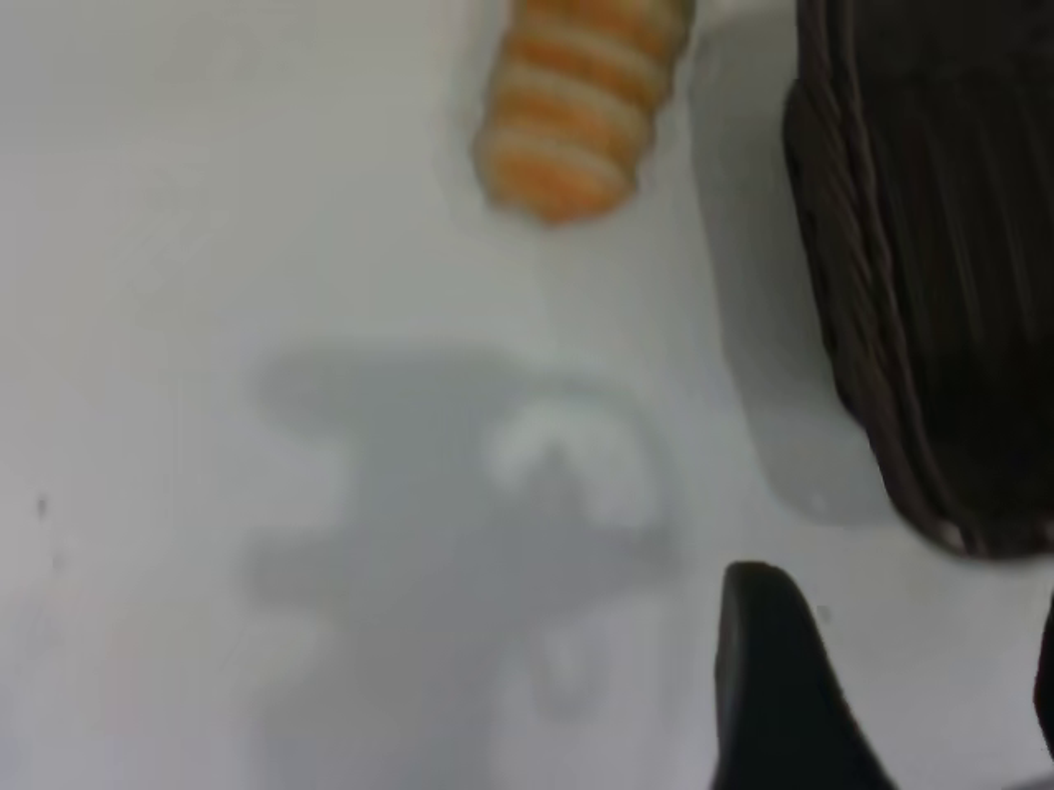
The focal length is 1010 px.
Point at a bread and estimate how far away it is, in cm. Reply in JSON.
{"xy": [583, 69], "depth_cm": 35.8}
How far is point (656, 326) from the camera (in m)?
0.40
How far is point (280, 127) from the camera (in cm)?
38.5
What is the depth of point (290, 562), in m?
0.38
